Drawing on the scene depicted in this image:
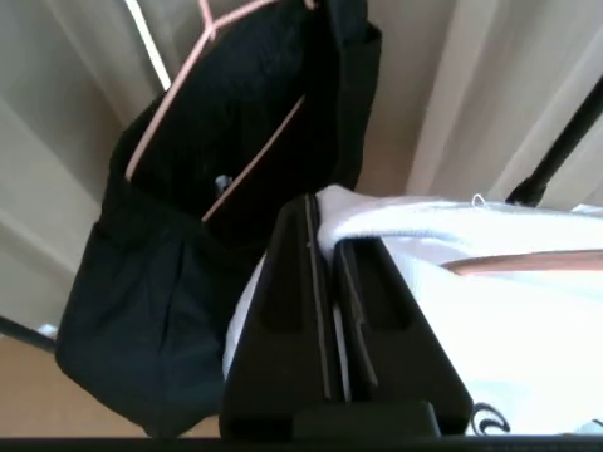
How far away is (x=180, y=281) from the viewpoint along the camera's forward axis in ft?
1.03

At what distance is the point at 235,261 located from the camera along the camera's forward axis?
0.33 metres

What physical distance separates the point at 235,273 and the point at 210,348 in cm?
7.3

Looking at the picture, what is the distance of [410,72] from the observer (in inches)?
25.04

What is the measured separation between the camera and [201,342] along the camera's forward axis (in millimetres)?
344

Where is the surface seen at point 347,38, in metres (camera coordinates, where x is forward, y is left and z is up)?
(0.346, -0.039, 0.160)

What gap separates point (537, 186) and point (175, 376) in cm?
45.6

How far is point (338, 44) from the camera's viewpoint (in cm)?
33.8

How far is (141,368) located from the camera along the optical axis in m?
0.33

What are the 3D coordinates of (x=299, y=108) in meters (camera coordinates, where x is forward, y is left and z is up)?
(0.376, 0.002, 0.109)

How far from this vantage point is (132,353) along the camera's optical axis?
0.32m

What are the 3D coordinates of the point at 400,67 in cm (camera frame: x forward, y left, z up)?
(62.4, -15.0, 24.3)

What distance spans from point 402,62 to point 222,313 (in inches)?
18.68

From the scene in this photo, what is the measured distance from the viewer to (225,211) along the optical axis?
1.169 feet

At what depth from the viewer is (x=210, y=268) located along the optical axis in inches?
12.73

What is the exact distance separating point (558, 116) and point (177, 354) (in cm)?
76.3
